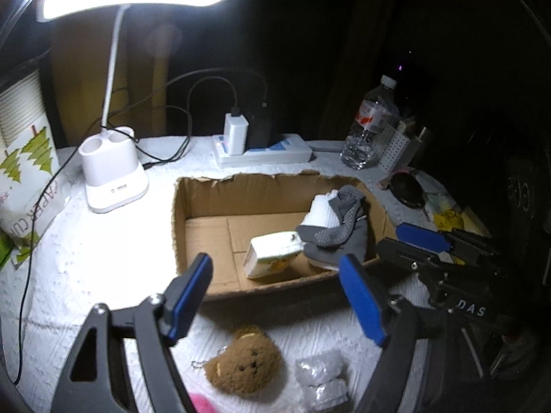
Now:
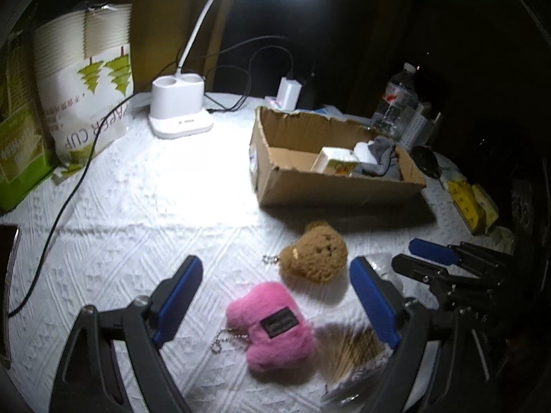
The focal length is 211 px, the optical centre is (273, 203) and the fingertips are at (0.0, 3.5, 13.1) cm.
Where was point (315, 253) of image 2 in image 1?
[237, 371]
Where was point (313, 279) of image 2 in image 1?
[237, 393]
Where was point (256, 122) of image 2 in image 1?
[173, 204]
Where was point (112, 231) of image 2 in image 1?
[63, 329]
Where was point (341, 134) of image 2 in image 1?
[293, 189]
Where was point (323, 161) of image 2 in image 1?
[252, 258]
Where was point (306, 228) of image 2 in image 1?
[235, 334]
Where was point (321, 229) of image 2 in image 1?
[248, 340]
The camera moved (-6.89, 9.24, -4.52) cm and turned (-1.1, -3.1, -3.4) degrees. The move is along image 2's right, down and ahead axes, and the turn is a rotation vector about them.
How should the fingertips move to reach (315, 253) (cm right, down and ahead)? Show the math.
In image 1: (237, 371)
Lens distortion: too large to triangulate
Depth by eye ~ 18.4 cm
Right of the camera = (x - centre x) * depth / focal length = (315 - 273) * 18.4 / 211 = 3.7 cm
Down from the camera = (y - centre y) * depth / focal length = (253 - 203) * 18.4 / 211 = 4.4 cm
From the fingertips = (right, down, depth) - fingertips = (3.7, 4.4, 18.4) - (0.0, 3.5, 13.1) = (3.7, 0.9, 5.3) cm
Between the fingers? no
